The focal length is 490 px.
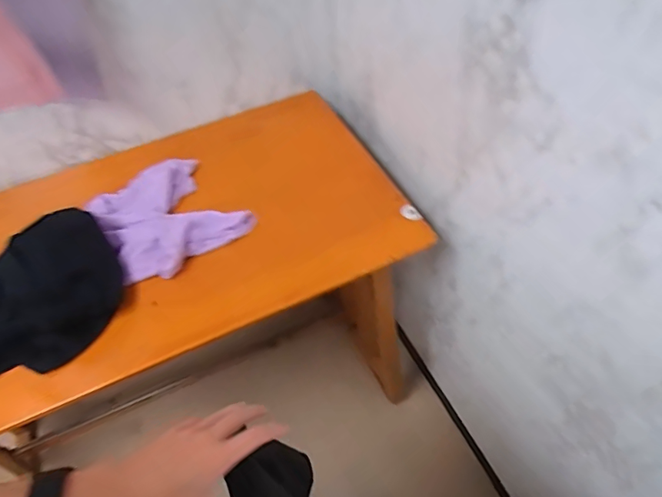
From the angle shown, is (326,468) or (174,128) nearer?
(174,128)

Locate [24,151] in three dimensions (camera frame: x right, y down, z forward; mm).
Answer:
(-647, -204, 1038)

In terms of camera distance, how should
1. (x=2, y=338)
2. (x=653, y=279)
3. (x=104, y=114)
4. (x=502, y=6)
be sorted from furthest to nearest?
(x=104, y=114) → (x=2, y=338) → (x=502, y=6) → (x=653, y=279)

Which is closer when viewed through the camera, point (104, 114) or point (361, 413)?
point (104, 114)

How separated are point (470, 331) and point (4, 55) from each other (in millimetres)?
1079

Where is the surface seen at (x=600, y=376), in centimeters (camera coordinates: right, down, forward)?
(41.4, 19.7, 74.0)

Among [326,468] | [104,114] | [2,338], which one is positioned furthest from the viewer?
[326,468]

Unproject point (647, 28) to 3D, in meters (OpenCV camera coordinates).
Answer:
(0.314, -0.218, 0.479)

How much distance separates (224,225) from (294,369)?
70.8 cm

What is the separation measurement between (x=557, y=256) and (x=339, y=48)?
725 mm

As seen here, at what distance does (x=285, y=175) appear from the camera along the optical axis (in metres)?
1.067

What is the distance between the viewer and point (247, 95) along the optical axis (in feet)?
3.913

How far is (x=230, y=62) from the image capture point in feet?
3.685

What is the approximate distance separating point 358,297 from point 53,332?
838 millimetres

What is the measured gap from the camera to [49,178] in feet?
3.565

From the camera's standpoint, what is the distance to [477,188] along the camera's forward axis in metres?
0.858

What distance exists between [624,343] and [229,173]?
805 millimetres

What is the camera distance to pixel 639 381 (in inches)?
26.30

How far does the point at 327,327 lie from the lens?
1.482m

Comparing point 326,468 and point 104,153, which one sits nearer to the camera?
point 104,153

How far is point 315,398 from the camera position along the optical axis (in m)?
1.505

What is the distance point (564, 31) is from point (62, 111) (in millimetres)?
937

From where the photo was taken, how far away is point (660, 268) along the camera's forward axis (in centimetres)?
56.5
